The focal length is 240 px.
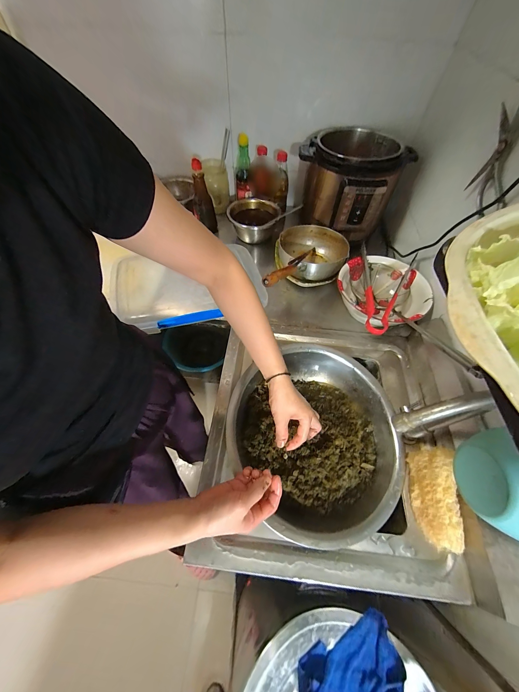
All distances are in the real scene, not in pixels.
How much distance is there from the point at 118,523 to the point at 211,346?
3.080 ft

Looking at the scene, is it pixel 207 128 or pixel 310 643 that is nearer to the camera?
pixel 310 643

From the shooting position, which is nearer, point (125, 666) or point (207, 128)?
point (207, 128)

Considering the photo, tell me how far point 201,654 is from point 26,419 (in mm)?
1255

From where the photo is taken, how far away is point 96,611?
1729 millimetres

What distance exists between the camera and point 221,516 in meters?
0.304

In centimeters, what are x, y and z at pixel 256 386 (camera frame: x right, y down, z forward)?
(-0.7, 9.0, 52.9)

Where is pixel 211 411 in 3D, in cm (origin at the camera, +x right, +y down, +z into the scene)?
(-26.5, 35.6, 131.3)

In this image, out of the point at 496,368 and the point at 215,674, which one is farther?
the point at 215,674

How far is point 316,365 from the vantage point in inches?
22.42

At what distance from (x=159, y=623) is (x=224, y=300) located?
6.766 ft

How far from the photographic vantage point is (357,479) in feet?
1.549

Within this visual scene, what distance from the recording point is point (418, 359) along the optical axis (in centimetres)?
55.3

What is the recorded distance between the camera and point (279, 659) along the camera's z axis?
0.366 m

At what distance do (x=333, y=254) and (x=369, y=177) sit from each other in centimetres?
21.0

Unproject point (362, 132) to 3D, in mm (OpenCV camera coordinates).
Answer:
(308, -639, 716)

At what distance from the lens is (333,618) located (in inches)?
15.46

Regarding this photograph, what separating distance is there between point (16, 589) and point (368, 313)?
26.22 inches

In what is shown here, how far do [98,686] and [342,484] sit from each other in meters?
1.984

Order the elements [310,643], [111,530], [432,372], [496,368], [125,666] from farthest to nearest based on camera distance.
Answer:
[125,666] → [432,372] → [310,643] → [111,530] → [496,368]

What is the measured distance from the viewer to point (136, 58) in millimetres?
651

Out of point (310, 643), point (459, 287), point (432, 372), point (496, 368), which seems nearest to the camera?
point (496, 368)

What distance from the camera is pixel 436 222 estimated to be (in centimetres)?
70.2
